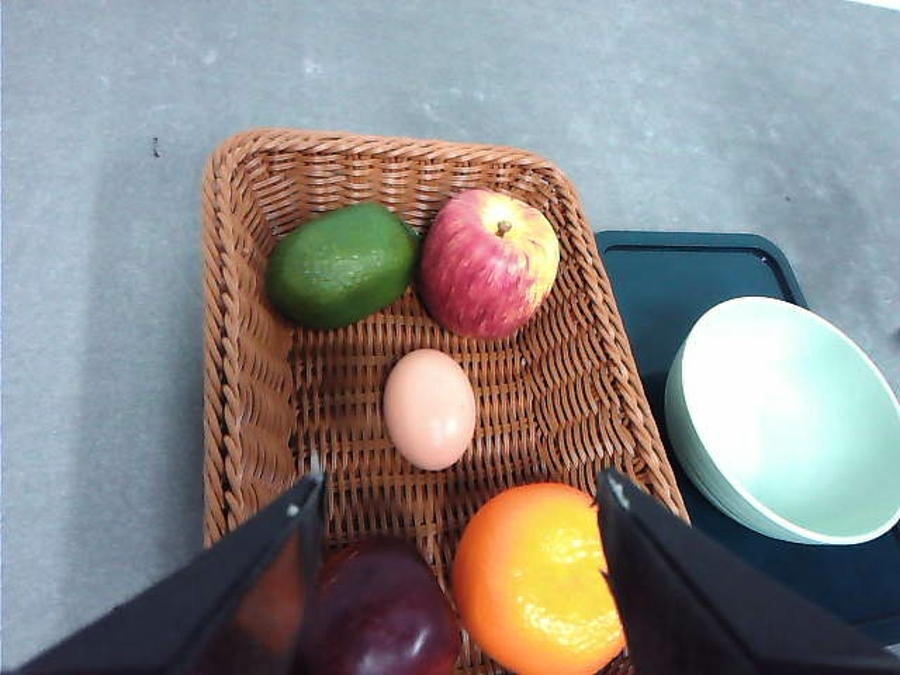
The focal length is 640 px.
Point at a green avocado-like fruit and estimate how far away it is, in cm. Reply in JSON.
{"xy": [345, 263], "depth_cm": 30.0}
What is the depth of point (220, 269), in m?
0.28
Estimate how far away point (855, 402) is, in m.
0.38
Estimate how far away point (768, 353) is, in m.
0.40
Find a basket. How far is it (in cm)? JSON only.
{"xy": [291, 393], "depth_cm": 31.7}
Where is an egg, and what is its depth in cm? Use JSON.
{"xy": [429, 397], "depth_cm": 29.5}
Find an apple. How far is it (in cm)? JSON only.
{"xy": [492, 246], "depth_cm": 30.5}
